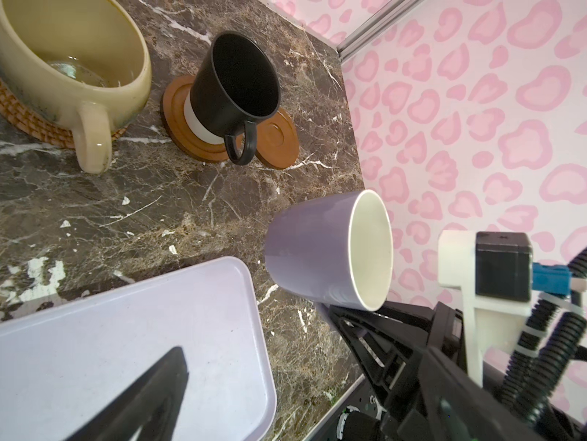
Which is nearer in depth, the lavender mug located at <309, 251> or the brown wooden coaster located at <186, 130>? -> the lavender mug
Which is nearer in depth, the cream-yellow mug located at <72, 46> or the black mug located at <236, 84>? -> the cream-yellow mug
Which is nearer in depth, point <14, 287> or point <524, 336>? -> point <524, 336>
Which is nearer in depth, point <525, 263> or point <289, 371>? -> point <525, 263>
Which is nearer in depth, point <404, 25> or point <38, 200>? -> point <38, 200>
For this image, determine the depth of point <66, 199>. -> 238 millimeters
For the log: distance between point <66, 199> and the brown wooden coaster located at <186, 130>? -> 143 millimeters
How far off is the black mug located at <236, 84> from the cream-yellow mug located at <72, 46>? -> 162 millimeters
